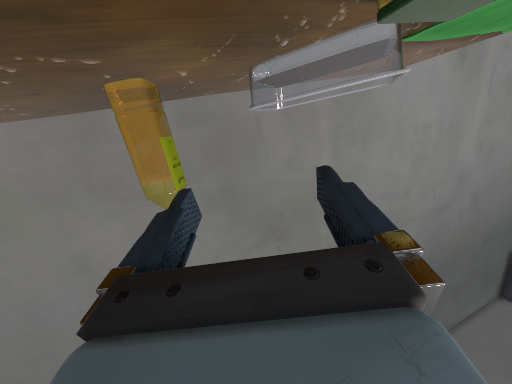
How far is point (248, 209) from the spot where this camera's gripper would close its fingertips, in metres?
0.505

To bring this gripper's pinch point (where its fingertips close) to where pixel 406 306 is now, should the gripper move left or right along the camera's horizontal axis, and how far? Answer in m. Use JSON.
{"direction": "right", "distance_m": 0.038}

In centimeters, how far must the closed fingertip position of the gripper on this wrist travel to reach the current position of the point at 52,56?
22.4

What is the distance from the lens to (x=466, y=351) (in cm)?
127.2

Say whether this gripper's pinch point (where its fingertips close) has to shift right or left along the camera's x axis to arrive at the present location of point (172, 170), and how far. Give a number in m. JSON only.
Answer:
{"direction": "left", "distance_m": 0.130}

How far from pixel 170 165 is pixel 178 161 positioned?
30mm

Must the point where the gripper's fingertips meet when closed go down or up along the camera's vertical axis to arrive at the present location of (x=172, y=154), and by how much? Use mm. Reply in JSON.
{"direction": "up", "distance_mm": 61}

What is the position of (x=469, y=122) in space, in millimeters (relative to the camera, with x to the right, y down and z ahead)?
(1013, -330, 926)

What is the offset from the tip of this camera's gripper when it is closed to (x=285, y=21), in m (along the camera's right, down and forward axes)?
(0.030, -0.170, 0.041)

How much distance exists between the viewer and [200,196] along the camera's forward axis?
591mm

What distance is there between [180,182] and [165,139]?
71 millimetres

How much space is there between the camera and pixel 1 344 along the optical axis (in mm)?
513

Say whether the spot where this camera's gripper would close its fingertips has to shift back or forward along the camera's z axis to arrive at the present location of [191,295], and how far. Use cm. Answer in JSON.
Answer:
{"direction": "back", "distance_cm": 9.5}

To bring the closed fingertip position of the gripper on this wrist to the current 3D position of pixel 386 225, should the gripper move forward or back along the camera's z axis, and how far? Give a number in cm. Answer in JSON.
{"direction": "back", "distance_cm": 7.3}

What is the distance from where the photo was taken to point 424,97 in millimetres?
794

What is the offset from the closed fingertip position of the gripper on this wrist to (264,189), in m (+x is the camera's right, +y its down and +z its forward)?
(0.029, -0.009, 0.503)

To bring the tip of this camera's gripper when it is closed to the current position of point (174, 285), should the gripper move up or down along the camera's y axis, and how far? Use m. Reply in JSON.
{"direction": "down", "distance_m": 0.029}

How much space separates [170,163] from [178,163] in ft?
0.089

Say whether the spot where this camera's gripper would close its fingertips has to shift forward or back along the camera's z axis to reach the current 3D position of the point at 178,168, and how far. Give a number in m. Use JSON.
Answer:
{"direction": "forward", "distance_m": 0.173}

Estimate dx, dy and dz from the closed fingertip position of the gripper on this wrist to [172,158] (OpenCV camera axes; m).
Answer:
(-0.132, -0.054, 0.157)
